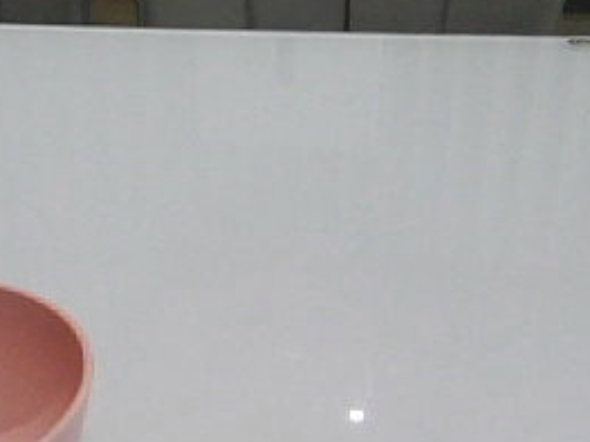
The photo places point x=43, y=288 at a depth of 20.3 inches.
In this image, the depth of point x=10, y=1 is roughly 47.7 inches.
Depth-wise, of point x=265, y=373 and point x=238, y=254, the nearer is point x=265, y=373.
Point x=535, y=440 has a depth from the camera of 16.1 inches.
